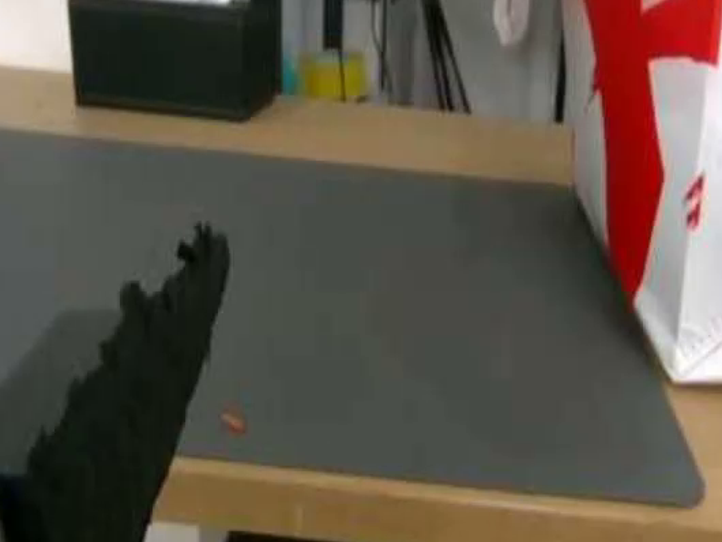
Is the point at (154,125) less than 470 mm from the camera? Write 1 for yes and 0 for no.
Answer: 0
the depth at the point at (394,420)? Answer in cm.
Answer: 33.4 cm
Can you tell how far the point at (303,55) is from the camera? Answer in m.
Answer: 1.157 m
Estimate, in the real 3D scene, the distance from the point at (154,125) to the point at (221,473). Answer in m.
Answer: 0.502 m
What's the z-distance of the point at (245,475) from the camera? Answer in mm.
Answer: 305 mm
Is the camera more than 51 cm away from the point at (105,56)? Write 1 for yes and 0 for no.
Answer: 1
